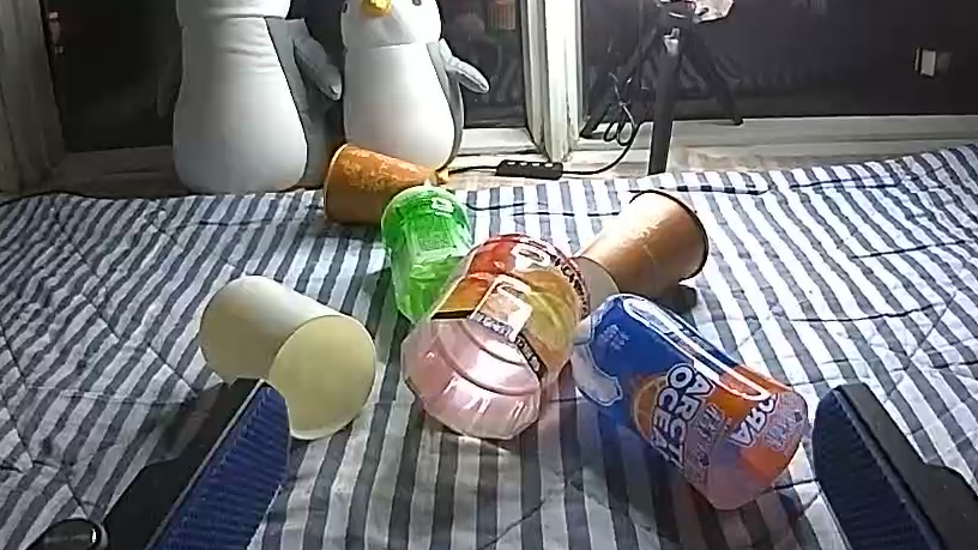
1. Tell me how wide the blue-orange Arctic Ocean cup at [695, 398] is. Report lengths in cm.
About 6.0 cm
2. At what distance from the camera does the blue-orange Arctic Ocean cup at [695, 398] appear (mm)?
About 335 mm
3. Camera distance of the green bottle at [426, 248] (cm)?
About 49.4 cm
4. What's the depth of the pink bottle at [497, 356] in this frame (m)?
About 0.373 m
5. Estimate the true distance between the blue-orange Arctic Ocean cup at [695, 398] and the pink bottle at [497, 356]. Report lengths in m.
About 0.103 m
